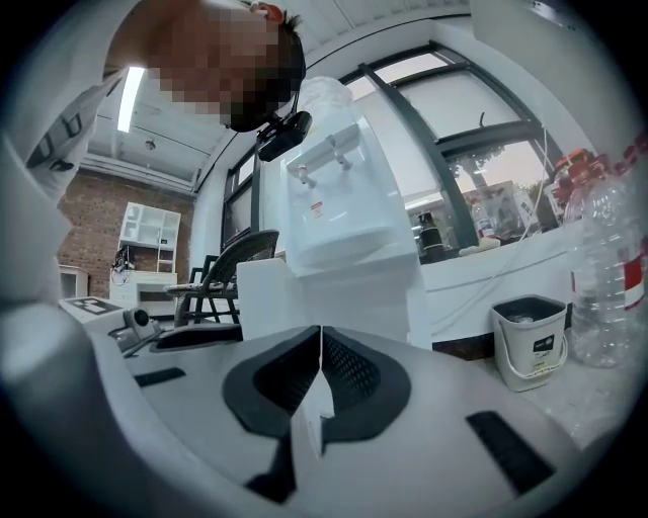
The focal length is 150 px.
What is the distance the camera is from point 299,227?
1.312 feet

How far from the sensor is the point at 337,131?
0.336 metres

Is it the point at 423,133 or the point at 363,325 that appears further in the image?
the point at 423,133

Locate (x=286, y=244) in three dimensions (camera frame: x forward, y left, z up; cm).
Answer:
(39.4, 9.9, 2.5)

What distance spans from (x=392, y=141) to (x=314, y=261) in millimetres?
1135

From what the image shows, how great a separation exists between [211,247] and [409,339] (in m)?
2.482

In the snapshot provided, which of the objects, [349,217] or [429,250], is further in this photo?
[429,250]

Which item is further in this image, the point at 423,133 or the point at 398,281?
the point at 423,133

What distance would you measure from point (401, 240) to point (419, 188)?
81.0 cm

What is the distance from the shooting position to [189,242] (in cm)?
245.8

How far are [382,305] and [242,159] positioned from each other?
9.848 feet

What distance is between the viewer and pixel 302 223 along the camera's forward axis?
0.405 metres

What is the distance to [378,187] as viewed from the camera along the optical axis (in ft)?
0.959

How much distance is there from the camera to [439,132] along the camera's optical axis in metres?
0.690

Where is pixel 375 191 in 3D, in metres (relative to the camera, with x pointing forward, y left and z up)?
(0.304, -0.110, 0.133)

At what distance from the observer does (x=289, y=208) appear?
406mm

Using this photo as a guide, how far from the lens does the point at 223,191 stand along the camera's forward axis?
2.230 m

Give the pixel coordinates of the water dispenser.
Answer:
(344, 201)
